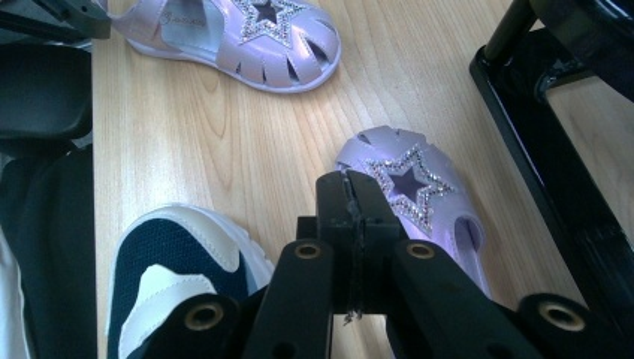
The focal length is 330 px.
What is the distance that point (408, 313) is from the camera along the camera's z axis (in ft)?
0.201

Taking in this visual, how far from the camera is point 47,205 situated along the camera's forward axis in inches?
11.86

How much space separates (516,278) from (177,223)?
0.621 ft

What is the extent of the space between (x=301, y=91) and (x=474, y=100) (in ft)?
0.384

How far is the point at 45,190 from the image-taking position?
30.8 centimetres

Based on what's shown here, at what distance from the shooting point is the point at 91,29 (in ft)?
0.621

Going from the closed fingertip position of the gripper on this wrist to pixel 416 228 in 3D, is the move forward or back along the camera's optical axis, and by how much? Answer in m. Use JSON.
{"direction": "forward", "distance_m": 0.036}

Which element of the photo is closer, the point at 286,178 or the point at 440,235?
the point at 440,235

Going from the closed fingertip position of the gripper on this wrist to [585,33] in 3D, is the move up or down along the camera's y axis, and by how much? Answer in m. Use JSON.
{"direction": "up", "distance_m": 0.058}

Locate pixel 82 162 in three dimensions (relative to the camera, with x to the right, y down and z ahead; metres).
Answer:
(-0.233, -0.017, 0.322)

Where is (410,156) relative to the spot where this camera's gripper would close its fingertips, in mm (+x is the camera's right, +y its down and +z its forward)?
(40, -18, 55)

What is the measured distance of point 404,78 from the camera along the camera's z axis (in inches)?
9.03

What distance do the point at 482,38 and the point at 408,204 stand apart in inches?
6.15

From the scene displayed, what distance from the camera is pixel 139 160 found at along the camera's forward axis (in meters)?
0.236

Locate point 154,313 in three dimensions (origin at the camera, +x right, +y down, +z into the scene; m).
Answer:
(-0.075, 0.062, 0.149)

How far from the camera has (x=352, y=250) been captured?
0.080 meters

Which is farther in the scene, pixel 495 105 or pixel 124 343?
pixel 495 105

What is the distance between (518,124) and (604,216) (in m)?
0.067

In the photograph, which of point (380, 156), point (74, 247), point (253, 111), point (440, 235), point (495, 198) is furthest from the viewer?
point (74, 247)

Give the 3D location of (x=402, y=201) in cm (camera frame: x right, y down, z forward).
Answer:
(4.1, 1.1, 15.5)

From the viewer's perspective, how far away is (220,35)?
0.789ft

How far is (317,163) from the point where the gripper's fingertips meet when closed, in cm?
10.7

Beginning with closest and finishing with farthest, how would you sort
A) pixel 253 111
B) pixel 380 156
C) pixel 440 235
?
pixel 440 235 → pixel 380 156 → pixel 253 111

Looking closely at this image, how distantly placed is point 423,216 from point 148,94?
22.4 centimetres

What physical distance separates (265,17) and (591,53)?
165 mm

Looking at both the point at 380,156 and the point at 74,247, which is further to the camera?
the point at 74,247

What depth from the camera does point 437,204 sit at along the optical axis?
15.3 centimetres
